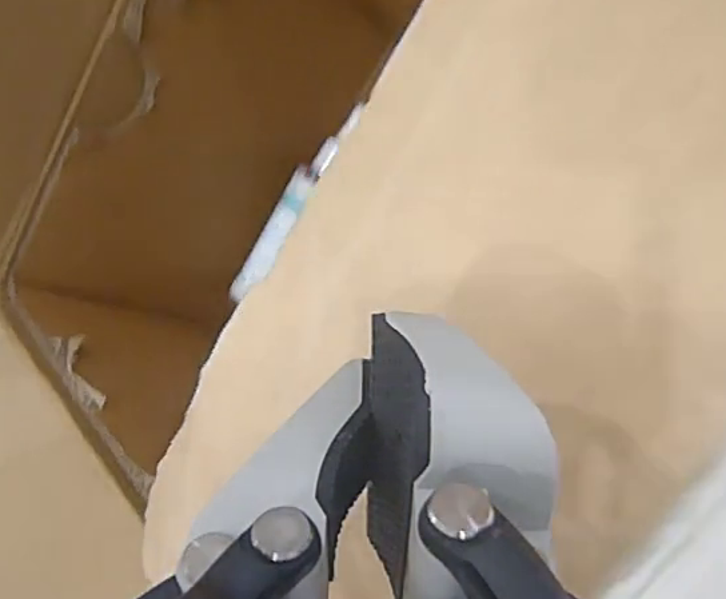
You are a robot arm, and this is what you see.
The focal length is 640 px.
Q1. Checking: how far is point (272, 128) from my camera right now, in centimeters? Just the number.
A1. 38.5

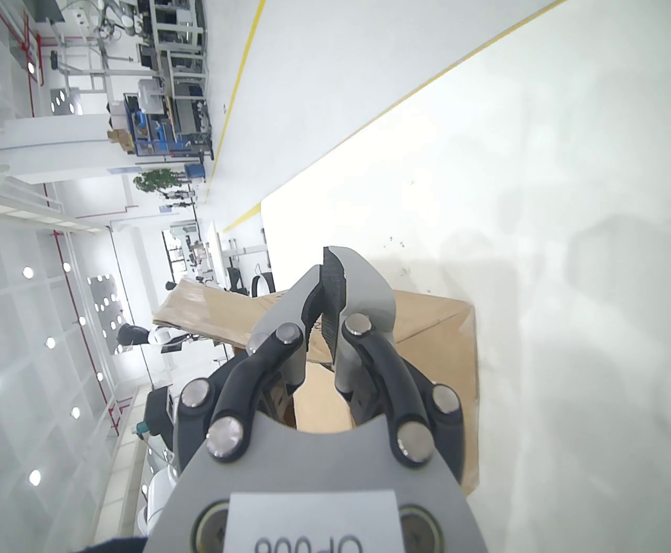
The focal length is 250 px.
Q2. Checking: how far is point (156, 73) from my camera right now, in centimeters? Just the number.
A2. 445.0

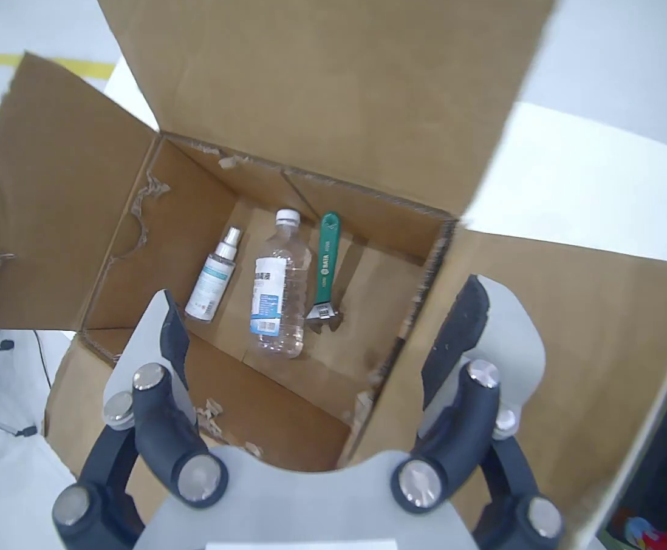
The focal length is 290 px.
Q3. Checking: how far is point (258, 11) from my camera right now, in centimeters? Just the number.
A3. 15.9

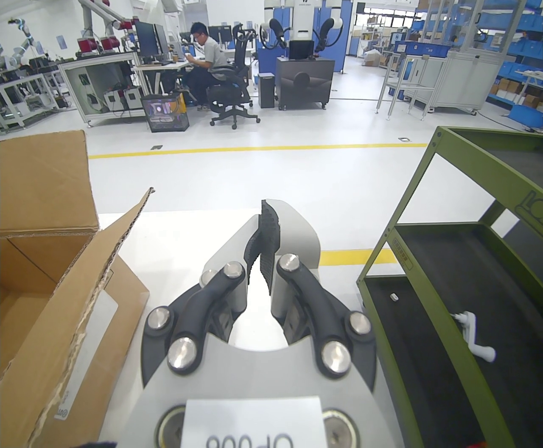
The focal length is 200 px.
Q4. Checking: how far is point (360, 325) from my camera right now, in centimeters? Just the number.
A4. 6.8

